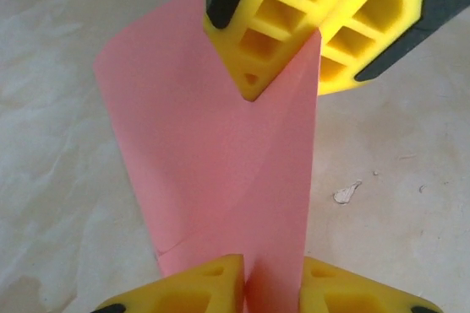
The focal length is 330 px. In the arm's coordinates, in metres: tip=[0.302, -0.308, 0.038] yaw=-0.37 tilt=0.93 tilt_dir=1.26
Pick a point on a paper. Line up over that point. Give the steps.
Paper: at (218, 163)
Going straight down, the gripper lands at: (267, 272)
Gap right in the image ~ -0.021 m
Gap up in the image ~ 0.043 m
Image right, in the arm's axes = (cos(yaw), sin(yaw)) = (cos(-0.37), sin(-0.37)) = (0.932, -0.362)
Image up, in the arm's axes = (-sin(yaw), cos(yaw)) = (0.362, 0.932)
Move = gap right * image right + gap up * image up = -0.021 * (0.932, -0.362) + 0.043 * (0.362, 0.932) = (-0.004, 0.048) m
New position = tip + move = (0.302, -0.308) + (-0.004, 0.048) = (0.298, -0.260) m
Length of the move = sqrt((-0.004)**2 + 0.048**2) = 0.048 m
Lined up to begin with (within 0.02 m)? 0.048 >= 0.02, so no
